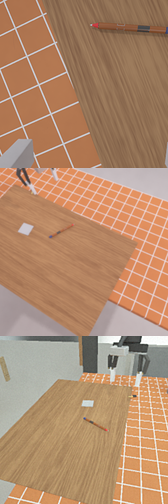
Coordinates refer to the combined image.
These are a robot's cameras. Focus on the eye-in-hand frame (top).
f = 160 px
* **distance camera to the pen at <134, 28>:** 21.5 cm.
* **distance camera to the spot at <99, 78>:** 23.0 cm.
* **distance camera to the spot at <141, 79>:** 22.0 cm.
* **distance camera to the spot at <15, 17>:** 25.9 cm.
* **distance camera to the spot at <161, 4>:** 21.8 cm.
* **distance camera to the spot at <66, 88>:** 24.1 cm.
